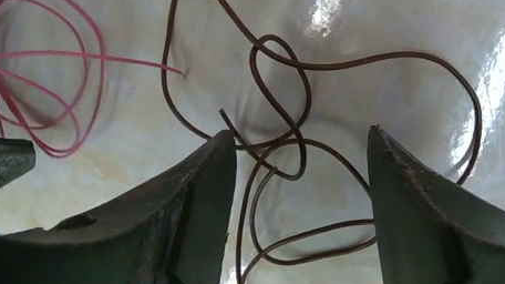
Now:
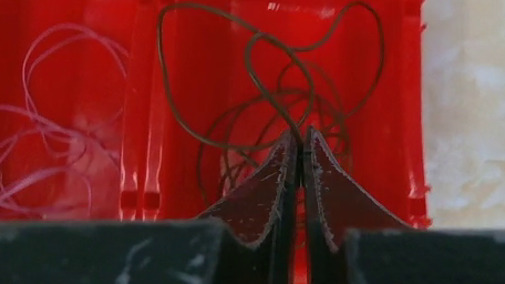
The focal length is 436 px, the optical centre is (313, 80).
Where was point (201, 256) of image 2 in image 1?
on the gripper
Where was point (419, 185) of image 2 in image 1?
out of view
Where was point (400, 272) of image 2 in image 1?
on the gripper
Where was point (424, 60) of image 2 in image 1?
out of view
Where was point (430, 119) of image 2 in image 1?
out of view
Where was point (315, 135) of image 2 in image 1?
on the gripper
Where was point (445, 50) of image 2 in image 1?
out of view
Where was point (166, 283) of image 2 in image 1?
on the gripper
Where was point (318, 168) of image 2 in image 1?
on the gripper
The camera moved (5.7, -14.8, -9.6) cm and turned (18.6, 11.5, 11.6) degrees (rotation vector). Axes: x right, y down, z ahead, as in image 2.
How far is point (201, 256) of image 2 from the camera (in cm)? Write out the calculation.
Same point in image 1: it moves with the camera, so can't triangulate
Depth by eye ≈ 3.2 cm
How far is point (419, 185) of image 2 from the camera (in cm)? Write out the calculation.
Same point in image 1: out of view, so can't triangulate
Depth by eye ≈ 18.7 cm
